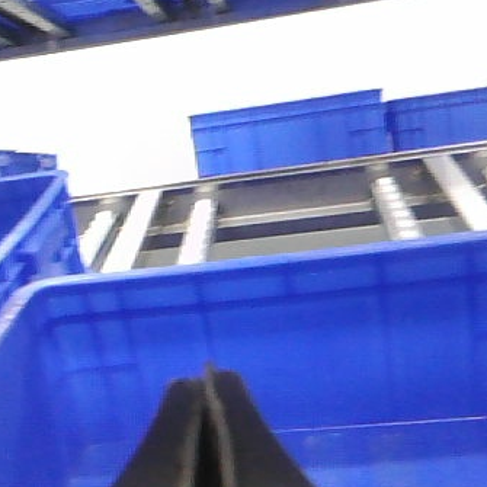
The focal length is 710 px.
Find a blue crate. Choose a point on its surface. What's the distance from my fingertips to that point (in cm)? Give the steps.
Where the fingertips would meet: pixel (204, 428), depth: about 11.7 cm
Blue crate: pixel (332, 127), depth: about 148.4 cm
Ahead = object depth - fingertip depth = 148.4 - 11.7 = 136.7 cm
Right of the fingertips: about 27.4 cm
Down from the fingertips: about -25.6 cm
Total distance = sqrt(ahead^2 + right^2 + down^2) = sqrt(136.7^2 + 27.4^2 + (-25.6)^2) = 141.7 cm
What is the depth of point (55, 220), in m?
0.790
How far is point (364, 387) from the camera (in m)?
0.567
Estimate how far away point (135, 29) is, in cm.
209.5
